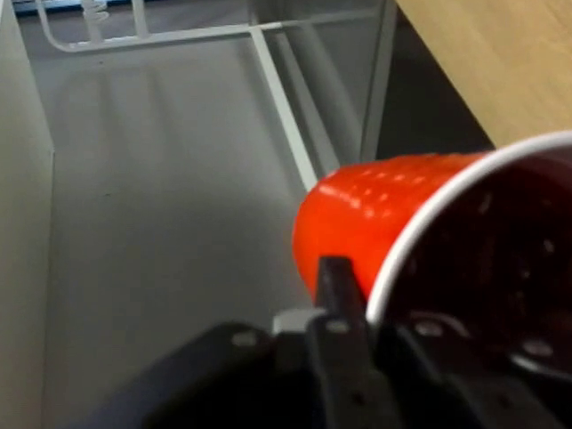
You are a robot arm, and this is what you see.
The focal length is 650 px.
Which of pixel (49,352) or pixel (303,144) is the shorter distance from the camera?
pixel (49,352)
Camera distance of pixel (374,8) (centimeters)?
81.0
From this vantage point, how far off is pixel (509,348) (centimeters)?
12.7
